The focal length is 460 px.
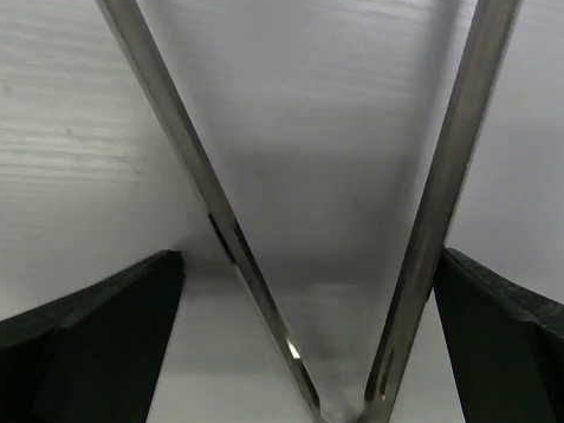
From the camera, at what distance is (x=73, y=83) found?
130 millimetres

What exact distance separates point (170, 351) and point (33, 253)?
0.183 feet

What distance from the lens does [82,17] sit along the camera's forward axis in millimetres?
123

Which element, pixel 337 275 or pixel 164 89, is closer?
pixel 164 89

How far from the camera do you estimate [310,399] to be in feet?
0.59

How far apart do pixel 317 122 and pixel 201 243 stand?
5.4 cm

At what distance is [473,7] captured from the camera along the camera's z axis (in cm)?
12.2

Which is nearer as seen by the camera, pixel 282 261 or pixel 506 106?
pixel 506 106

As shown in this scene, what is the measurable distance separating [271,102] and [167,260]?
57 mm

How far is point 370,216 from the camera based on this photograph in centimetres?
14.8

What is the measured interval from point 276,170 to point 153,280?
0.05 meters

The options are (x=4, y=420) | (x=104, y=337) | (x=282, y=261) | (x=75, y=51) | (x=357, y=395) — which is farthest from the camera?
(x=357, y=395)

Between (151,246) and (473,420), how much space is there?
10.6 centimetres

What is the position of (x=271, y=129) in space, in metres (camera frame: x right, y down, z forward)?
(-0.003, -0.024, 0.136)

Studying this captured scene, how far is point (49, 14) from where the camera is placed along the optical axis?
123 mm

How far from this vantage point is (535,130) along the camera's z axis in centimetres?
13.7

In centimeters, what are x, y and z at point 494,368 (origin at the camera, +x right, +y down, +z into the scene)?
(4.6, 3.4, 9.6)

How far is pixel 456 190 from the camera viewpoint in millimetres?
138

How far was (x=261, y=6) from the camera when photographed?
0.12 metres

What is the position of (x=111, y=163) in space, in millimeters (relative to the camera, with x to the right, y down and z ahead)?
(-50, -14, 140)

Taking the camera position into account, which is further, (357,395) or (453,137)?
(357,395)

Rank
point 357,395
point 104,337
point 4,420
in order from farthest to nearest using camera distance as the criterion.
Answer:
point 357,395, point 104,337, point 4,420
